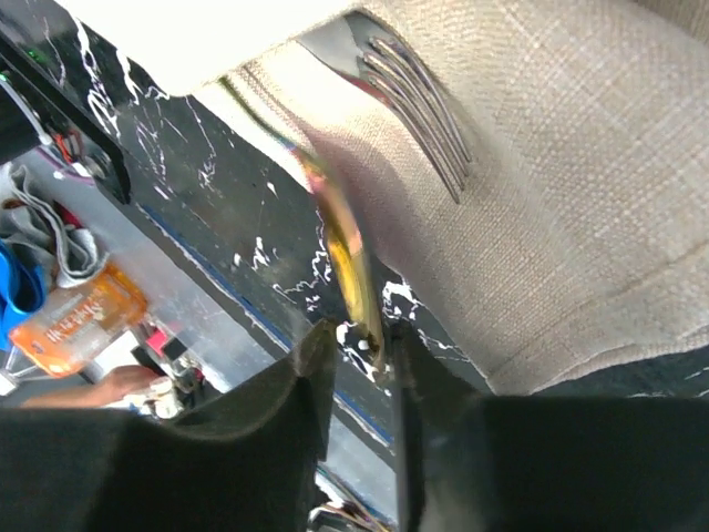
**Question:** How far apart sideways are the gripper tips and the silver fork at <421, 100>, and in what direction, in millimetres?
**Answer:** Something like 15 mm to the right.

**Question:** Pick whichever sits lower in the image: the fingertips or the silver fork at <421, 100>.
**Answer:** In the image, the fingertips appear lower than the silver fork at <421, 100>.

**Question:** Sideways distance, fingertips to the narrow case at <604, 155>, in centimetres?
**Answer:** 4 cm to the right or so.

